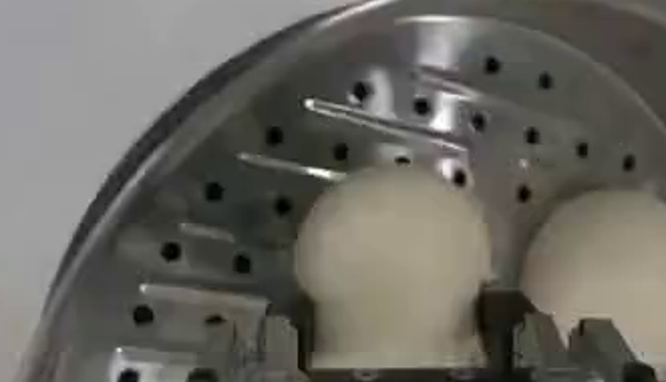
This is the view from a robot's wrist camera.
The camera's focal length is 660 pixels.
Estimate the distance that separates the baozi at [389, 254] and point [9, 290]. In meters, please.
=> 0.252 meters
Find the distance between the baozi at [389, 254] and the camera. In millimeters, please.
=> 185 millimeters or so.
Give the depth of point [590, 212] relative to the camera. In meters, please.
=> Point [590, 212] sits about 0.246 meters away.
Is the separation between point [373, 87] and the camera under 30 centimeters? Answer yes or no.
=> Yes
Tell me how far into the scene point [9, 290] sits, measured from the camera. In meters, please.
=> The camera is 0.353 meters from point [9, 290].
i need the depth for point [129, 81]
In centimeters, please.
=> That's 35.6 centimeters.
